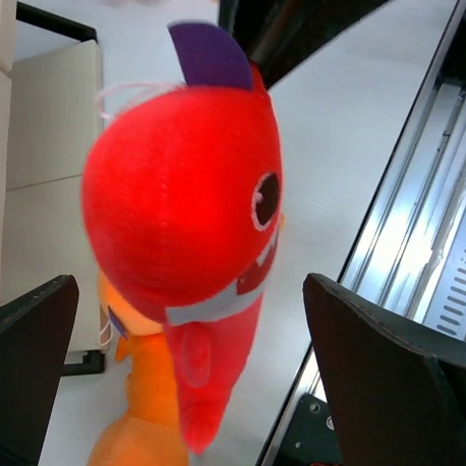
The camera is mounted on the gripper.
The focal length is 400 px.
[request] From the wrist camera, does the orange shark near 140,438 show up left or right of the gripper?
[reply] left
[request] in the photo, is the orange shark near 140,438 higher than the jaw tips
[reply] no
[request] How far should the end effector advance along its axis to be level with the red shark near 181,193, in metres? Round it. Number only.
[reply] 0.02
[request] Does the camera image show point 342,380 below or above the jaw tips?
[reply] below
